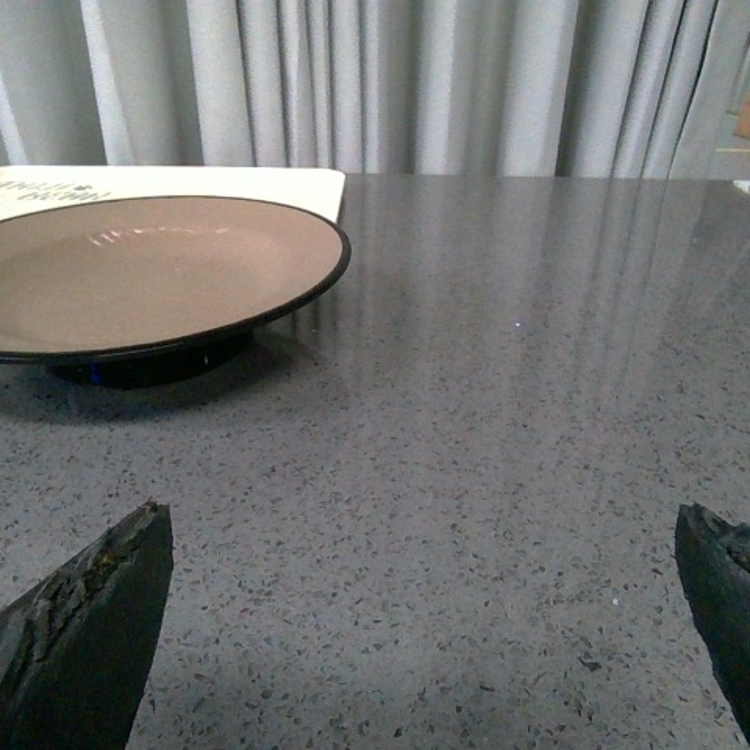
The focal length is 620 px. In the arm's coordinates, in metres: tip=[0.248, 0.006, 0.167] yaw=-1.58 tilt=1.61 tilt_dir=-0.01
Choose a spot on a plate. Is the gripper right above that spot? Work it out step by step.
Plate: at (116, 274)
Going straight down, the gripper lands: below the image
Gap right in the image: about -0.159 m
Gap up in the image: about 0.294 m
Image right, in the arm's axes = (cos(yaw), sin(yaw)) = (cos(-1.58), sin(-1.58)) = (-0.009, -1.000)
Image up, in the arm's axes = (-sin(yaw), cos(yaw)) = (1.000, -0.009)
Move = gap right * image right + gap up * image up = -0.159 * (-0.009, -1.000) + 0.294 * (1.000, -0.009) = (0.295, 0.156) m
Target = tip + move = (0.248, 0.006) + (0.295, 0.156) = (0.543, 0.162) m
Distance to move = sqrt(0.295^2 + 0.156^2) = 0.334 m
Lined up (within 0.02 m)? 0.334 >= 0.02, so no
